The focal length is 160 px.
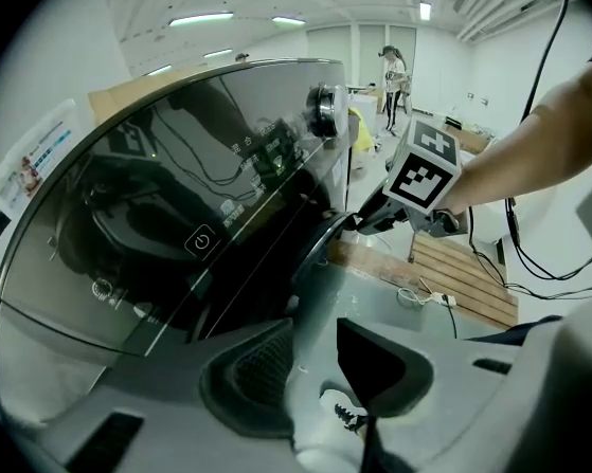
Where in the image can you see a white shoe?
[323,465]

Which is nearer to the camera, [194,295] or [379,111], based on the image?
[194,295]

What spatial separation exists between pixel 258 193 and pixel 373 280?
2.752ft

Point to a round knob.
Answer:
(325, 110)

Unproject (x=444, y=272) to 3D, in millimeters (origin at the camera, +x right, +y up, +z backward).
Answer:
(979, -235, -790)

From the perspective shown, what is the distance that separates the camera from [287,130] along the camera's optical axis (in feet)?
0.39

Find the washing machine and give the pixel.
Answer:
(183, 217)

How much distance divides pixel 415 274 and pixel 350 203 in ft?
3.11

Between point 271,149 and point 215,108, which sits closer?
point 215,108

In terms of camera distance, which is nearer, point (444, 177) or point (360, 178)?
point (444, 177)

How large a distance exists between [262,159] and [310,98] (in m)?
0.09

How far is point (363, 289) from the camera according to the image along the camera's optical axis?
761mm

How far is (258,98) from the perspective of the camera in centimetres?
8.6

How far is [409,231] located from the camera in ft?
3.90

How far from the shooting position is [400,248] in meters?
1.12

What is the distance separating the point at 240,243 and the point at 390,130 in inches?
133.92

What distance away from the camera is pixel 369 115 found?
7.156ft

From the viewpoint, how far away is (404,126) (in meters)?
2.54

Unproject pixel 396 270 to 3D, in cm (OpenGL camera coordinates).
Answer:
(56.3, -19.0, -78.3)

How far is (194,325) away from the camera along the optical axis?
0.09 m
